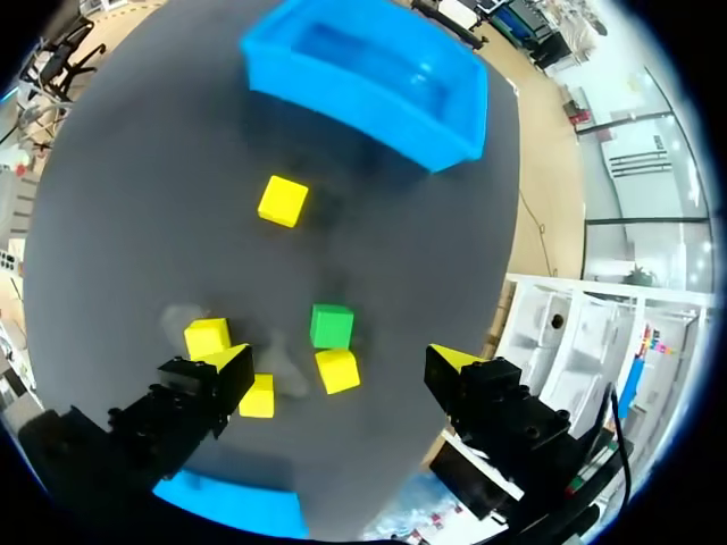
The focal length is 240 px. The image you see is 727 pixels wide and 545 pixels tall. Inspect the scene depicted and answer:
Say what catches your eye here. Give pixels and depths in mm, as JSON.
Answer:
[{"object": "small green cube", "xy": [333, 325], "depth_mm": 182}, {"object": "yellow cube", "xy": [337, 371], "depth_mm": 183}]

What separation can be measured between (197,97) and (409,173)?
23.6 centimetres

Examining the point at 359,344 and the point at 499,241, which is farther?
the point at 499,241

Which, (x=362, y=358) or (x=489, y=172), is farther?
(x=489, y=172)

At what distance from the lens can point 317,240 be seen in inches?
7.95

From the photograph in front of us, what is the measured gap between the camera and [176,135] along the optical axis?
0.526 feet

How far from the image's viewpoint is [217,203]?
0.18m

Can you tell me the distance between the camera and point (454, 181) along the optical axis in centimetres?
23.4

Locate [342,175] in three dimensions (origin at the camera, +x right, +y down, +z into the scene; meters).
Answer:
(-0.007, -0.081, 0.204)

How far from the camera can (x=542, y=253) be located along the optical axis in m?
1.30

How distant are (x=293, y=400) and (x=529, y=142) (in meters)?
2.07

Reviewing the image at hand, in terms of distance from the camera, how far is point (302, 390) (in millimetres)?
204

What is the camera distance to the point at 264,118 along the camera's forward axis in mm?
183

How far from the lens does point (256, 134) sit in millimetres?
182

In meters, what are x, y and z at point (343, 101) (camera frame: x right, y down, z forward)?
(-0.005, -0.141, 0.172)

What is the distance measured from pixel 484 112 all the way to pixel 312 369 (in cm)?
30.2

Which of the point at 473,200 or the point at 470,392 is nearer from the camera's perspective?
the point at 470,392

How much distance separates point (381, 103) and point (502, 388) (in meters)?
0.20
